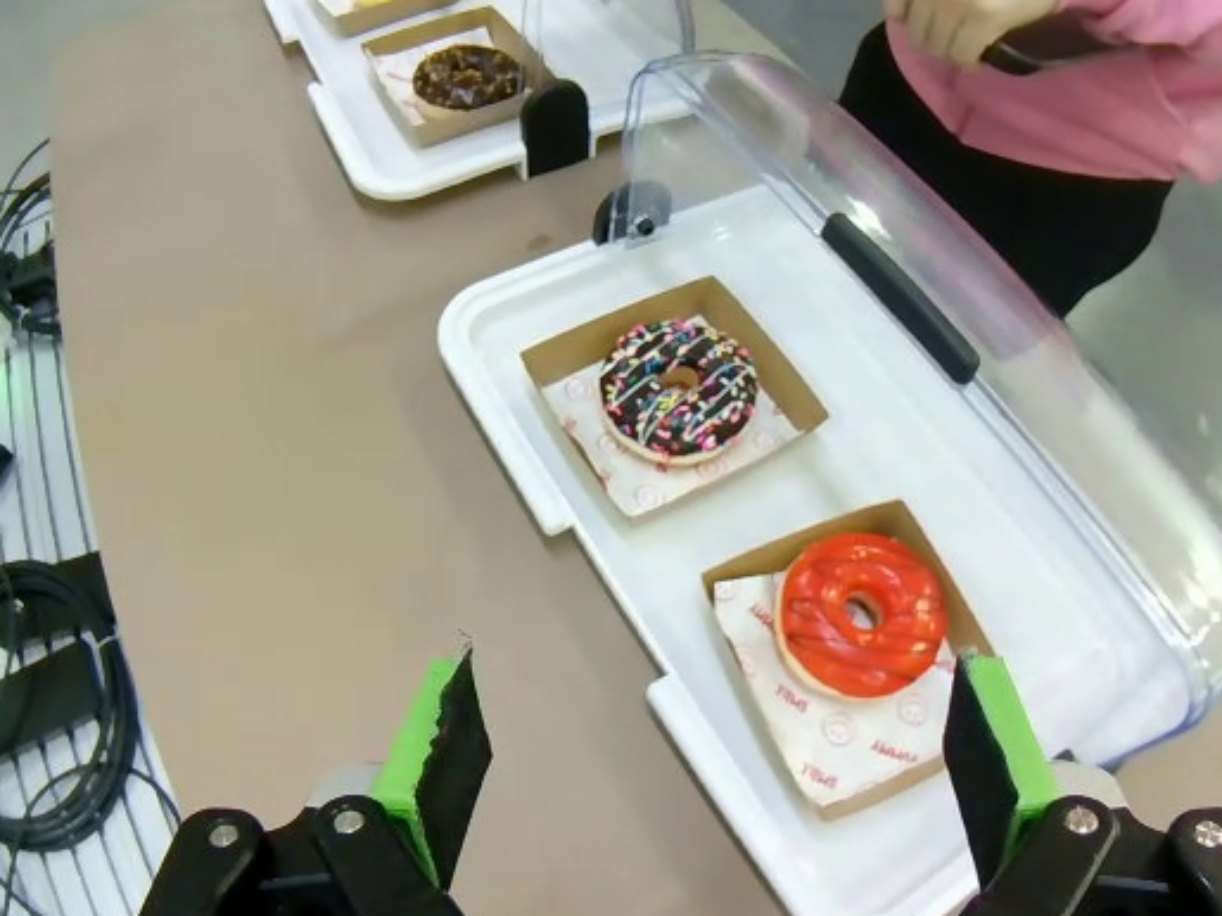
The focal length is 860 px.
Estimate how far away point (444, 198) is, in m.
0.613
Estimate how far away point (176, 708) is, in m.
0.396
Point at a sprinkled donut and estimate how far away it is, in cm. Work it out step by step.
Location: (677, 378)
Opposite edges: (601, 392), (758, 392)
Size in pixels = 758 - 601 = 157 px
Actual size: about 9.1 cm
Depth = focal length * actual size / size in pixels = 860 * 9.1 / 157 = 49.8 cm
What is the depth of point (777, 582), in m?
0.458
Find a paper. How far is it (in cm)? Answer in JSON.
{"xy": [845, 751], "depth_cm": 42.4}
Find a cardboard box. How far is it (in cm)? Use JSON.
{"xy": [359, 17], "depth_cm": 69.9}
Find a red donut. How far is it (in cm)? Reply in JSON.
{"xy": [850, 658], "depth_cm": 42.6}
